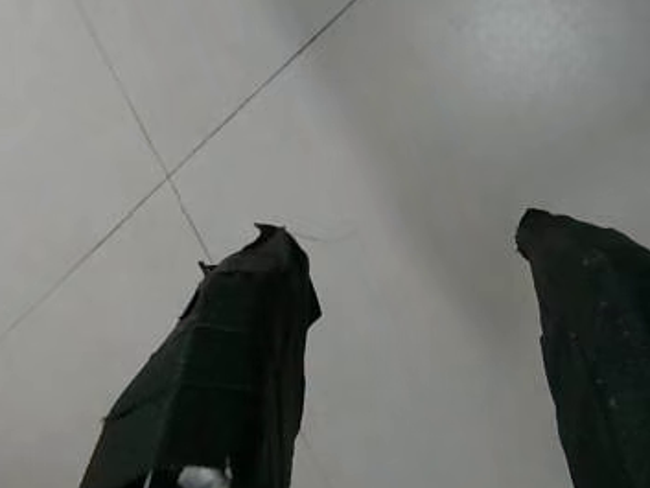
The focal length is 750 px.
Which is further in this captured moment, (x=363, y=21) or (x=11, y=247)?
(x=11, y=247)

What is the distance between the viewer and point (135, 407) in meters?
0.07

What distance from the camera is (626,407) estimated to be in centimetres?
6.7

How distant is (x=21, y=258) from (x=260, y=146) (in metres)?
0.38

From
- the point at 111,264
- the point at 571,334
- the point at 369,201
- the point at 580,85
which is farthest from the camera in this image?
the point at 111,264

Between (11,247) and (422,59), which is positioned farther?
(11,247)

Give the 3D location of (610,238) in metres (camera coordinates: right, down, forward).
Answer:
(0.032, -0.001, 0.083)

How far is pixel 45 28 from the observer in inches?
33.03

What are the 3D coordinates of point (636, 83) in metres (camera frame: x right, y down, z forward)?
(0.219, -0.112, 0.512)

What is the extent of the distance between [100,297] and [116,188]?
0.13 metres

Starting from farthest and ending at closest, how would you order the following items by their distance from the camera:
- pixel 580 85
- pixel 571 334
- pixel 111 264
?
1. pixel 111 264
2. pixel 580 85
3. pixel 571 334

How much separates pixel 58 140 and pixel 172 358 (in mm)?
845

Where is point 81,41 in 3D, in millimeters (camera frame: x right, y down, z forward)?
(-263, -220, 816)

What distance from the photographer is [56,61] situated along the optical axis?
2.755ft

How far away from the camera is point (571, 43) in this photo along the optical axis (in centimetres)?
53.2

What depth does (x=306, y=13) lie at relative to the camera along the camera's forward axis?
65.7cm

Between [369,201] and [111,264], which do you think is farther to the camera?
[111,264]

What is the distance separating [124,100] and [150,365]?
767mm

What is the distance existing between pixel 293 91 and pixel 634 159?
11.92 inches

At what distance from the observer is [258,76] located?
0.70 meters

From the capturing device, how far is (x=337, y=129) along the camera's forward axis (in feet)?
2.16

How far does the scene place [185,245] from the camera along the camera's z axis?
78.9cm

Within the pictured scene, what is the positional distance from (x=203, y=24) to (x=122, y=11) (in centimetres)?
11.0
